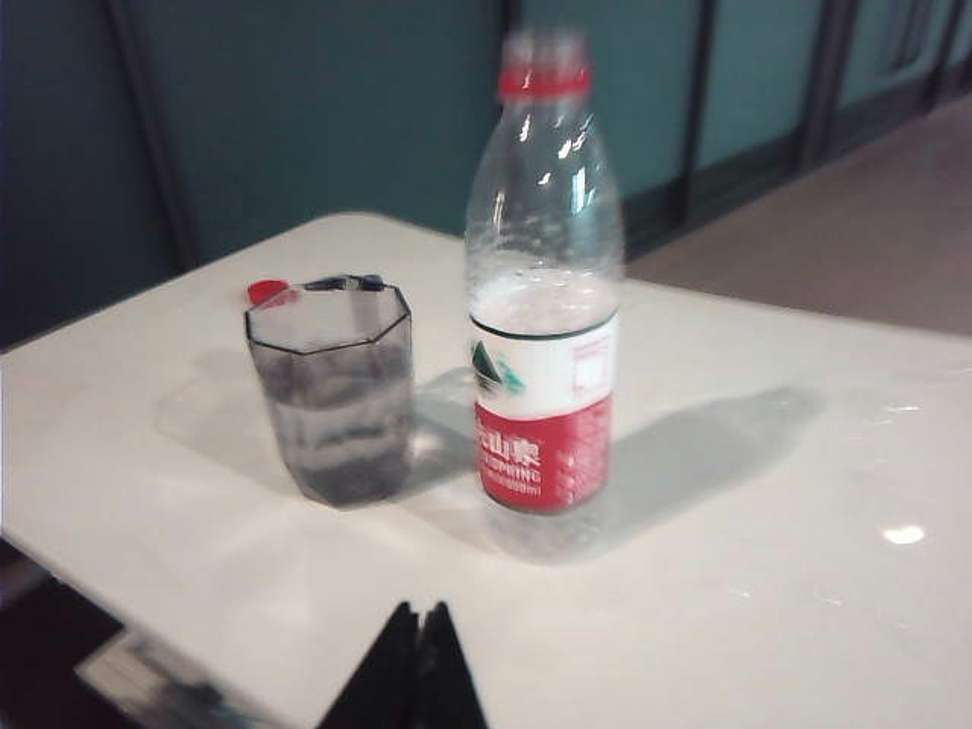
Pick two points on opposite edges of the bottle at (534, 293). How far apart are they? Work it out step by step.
Real size ~ 5.8 cm
Edges: (468, 293), (617, 293)
Size in pixels = 617 - 468 = 149 px
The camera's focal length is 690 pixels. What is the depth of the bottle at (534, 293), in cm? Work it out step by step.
Distance from the camera = focal length * real size / size in pixels = 690 * 5.8 / 149 = 26.9 cm
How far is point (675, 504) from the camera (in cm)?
36.6
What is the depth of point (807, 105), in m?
3.140
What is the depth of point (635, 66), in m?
2.234
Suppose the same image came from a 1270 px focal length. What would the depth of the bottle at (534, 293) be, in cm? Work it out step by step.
Distance from the camera = focal length * real size / size in pixels = 1270 * 5.8 / 149 = 49.4 cm
